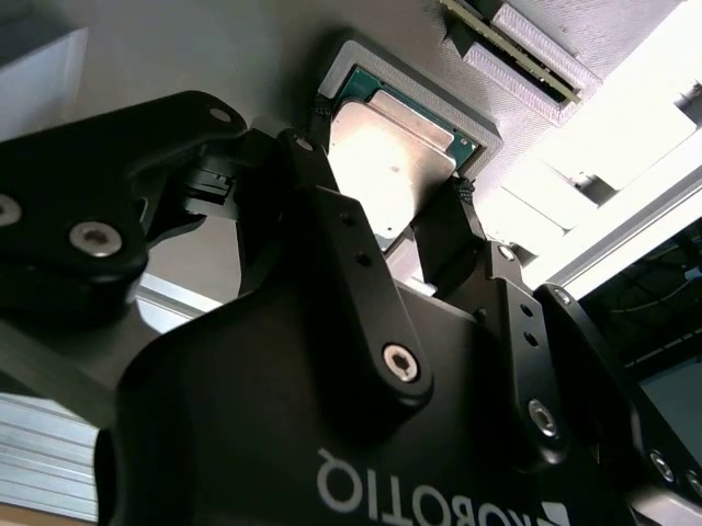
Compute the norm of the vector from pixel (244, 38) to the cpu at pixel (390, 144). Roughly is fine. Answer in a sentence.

The segment joining pixel (244, 38) and the cpu at pixel (390, 144) has a length of 2 inches.

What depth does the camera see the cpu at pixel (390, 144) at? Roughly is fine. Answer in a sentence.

The camera sees the cpu at pixel (390, 144) at a depth of 6 inches.

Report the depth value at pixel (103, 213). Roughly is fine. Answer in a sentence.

In camera coordinates, pixel (103, 213) has a depth of 3 inches.

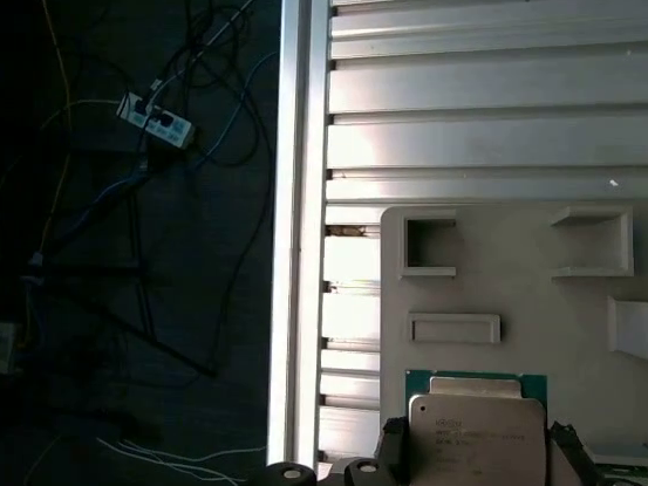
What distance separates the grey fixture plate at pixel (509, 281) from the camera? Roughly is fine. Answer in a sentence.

The z-distance from the camera to the grey fixture plate at pixel (509, 281) is 11 inches.

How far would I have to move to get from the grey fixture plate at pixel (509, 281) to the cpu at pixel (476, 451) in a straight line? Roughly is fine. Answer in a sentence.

From the grey fixture plate at pixel (509, 281) to the cpu at pixel (476, 451) it is 7 inches.

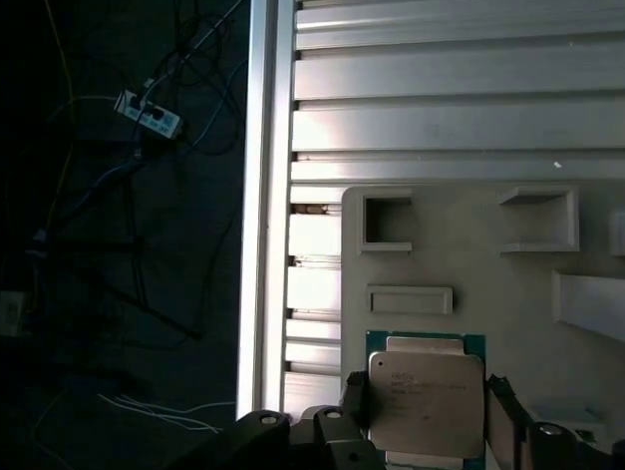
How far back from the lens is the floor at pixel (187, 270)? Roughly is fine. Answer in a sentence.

The floor at pixel (187, 270) appears at a camera distance of 45 inches.

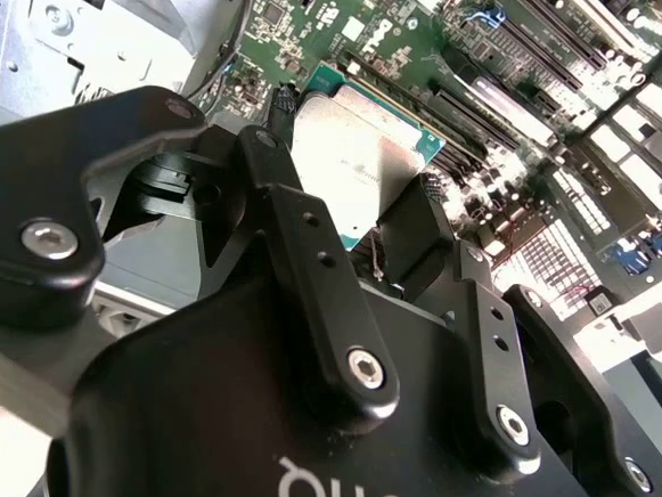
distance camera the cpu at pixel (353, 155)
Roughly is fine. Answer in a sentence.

The distance from the camera to the cpu at pixel (353, 155) is 6 inches.

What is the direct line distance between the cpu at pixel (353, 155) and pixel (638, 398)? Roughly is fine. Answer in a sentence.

From the cpu at pixel (353, 155) to pixel (638, 398) it is 74 inches.

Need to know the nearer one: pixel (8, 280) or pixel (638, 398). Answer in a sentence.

Of pixel (8, 280) and pixel (638, 398), the one in front from the camera's view is pixel (8, 280).

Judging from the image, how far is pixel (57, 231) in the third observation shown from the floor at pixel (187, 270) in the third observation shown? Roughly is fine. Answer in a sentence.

The distance of pixel (57, 231) in the third observation shown from the floor at pixel (187, 270) in the third observation shown is about 19 inches.

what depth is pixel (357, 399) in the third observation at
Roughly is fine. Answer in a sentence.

The distance from the camera to pixel (357, 399) in the third observation is 5 inches.

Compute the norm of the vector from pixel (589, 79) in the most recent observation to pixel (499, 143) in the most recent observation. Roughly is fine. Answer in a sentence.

Between pixel (589, 79) in the most recent observation and pixel (499, 143) in the most recent observation, the distance is 3 inches.

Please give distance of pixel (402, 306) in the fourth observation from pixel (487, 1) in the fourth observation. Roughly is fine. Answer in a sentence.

Pixel (487, 1) in the fourth observation lies at a distance from pixel (402, 306) in the fourth observation of about 12 inches.

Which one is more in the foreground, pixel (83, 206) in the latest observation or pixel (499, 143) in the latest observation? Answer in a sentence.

For pixel (83, 206) in the latest observation versus pixel (499, 143) in the latest observation, closer to the camera is pixel (83, 206) in the latest observation.

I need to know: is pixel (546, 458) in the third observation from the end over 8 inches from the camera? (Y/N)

N.

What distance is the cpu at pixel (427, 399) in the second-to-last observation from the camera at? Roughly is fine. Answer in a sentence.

The z-distance from the camera to the cpu at pixel (427, 399) in the second-to-last observation is 6 inches.

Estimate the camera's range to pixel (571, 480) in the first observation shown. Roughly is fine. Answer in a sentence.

Pixel (571, 480) in the first observation shown has a depth from the camera of 3 inches.

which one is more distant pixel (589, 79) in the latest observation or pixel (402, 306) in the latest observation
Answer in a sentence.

Out of pixel (589, 79) in the latest observation and pixel (402, 306) in the latest observation, the one further from the camera is pixel (589, 79) in the latest observation.

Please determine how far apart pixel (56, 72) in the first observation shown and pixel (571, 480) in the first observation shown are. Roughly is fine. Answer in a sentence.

In the real scene, pixel (56, 72) in the first observation shown and pixel (571, 480) in the first observation shown are separated by 7 inches, point to point.

